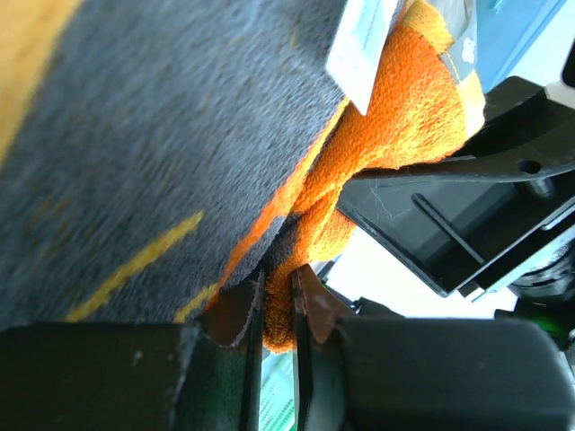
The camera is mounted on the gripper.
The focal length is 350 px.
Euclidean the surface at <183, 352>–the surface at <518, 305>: 28.0cm
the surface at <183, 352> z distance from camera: 3.4cm
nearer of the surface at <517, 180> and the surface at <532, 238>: the surface at <517, 180>
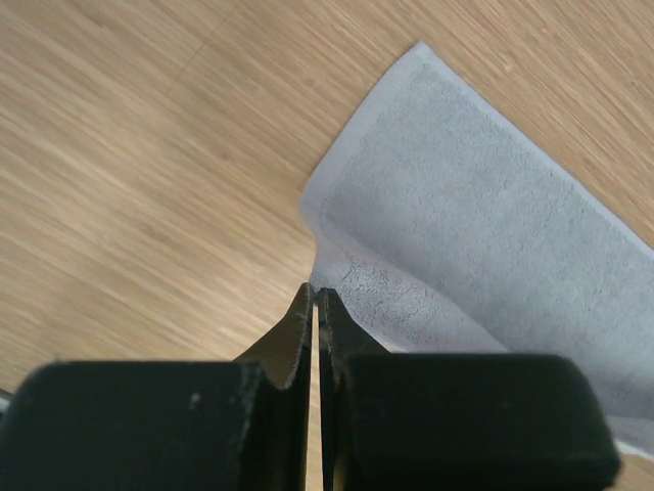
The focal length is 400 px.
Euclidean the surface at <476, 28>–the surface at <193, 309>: 26.5cm
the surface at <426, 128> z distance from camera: 26.8cm
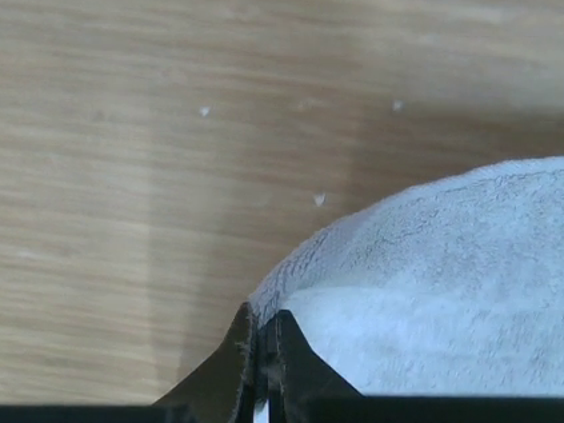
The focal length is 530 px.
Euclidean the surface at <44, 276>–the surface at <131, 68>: 11.4cm
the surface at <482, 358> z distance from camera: 24.2cm
